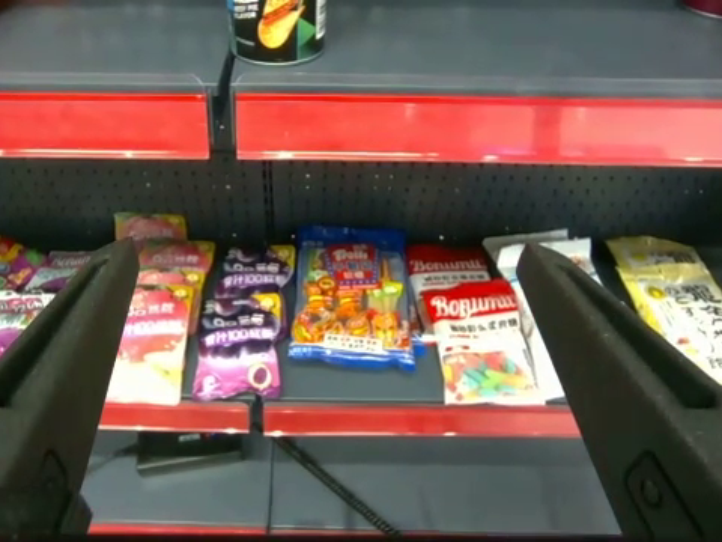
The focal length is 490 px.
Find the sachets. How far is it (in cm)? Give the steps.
Location: (357, 303)
Edges: (297, 292), (408, 299)
Span in the image = sqrt((408 - 297)^2 + (299 - 292)^2) = 111 px
Physical span: about 14.8 cm
Distance from the camera = focal length * physical span / span in the image = 490 * 14.8 / 111 = 65.3 cm
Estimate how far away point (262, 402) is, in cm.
58.5
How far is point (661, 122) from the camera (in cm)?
29.6
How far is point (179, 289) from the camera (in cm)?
65.0
